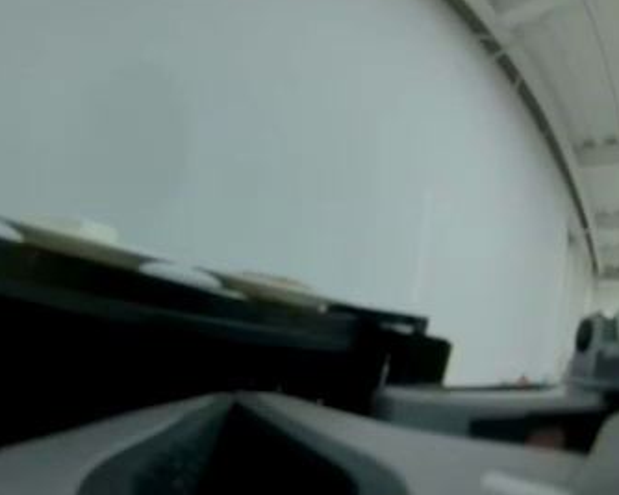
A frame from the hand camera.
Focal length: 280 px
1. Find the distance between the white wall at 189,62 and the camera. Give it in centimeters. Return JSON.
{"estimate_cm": 48.9}
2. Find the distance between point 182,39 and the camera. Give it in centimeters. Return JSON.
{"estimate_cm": 47.7}
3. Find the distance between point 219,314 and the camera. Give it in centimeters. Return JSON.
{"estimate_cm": 16.5}
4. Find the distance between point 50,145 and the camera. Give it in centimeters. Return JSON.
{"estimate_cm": 33.2}
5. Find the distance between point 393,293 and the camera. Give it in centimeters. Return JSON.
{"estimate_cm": 85.9}
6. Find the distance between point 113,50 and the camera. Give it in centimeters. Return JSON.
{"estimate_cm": 39.1}
